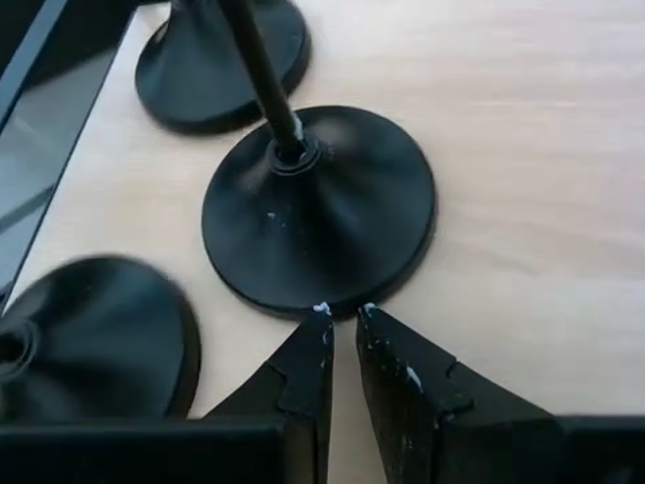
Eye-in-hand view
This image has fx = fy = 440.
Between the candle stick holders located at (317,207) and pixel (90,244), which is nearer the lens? The candle stick holders located at (317,207) is in front.
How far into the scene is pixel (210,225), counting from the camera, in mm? 137 millimeters from the camera.
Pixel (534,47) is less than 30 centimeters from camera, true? yes
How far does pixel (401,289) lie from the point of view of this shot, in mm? About 120 millimeters.
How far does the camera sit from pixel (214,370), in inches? That's 4.9 inches.
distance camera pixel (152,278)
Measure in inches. The depth is 5.3 inches.
